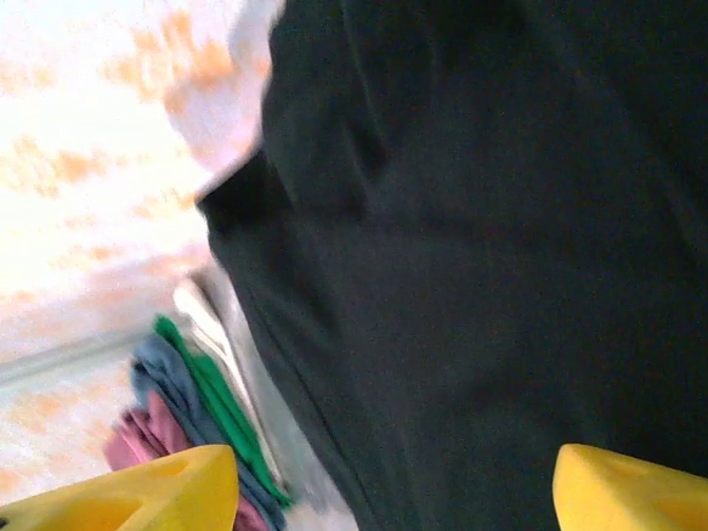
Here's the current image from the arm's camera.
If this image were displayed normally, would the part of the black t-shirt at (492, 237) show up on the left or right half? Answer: right
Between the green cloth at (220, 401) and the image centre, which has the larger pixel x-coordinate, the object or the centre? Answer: the centre
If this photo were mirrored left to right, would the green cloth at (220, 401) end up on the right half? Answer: yes
